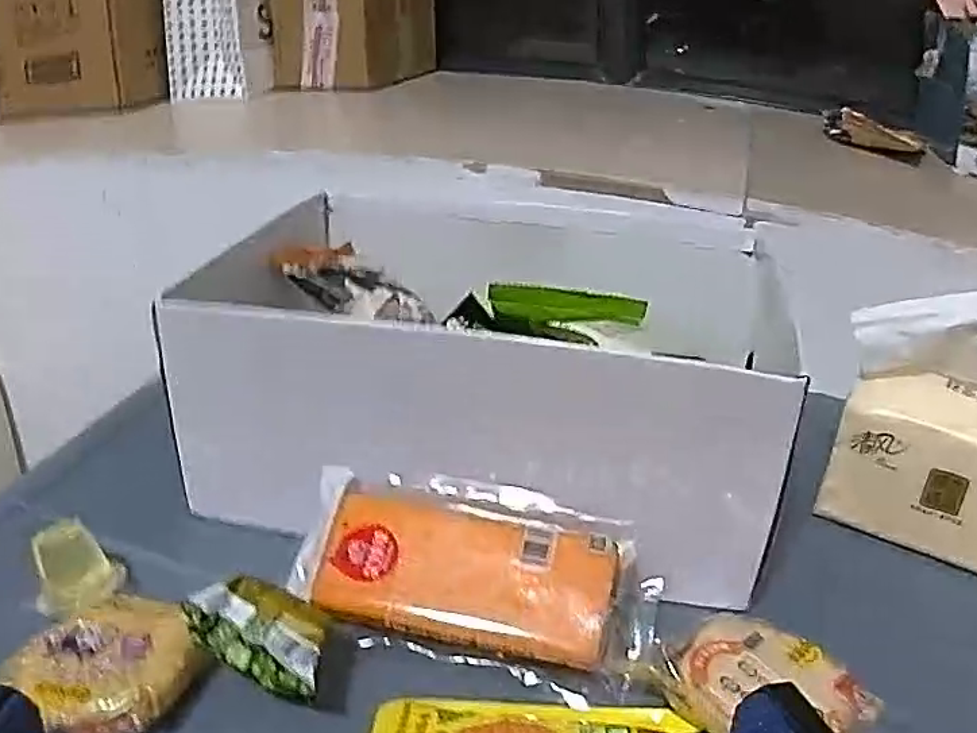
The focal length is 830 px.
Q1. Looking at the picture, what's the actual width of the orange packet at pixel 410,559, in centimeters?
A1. 5.6 cm.

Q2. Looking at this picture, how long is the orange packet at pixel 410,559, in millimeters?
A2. 125 mm.

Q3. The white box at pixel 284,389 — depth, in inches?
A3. 14.5 in.

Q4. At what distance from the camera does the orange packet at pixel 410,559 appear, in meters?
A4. 0.347 m.

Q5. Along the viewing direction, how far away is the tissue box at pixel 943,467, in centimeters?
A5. 34.1 cm.

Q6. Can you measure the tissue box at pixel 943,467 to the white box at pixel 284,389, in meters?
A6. 0.325 m.

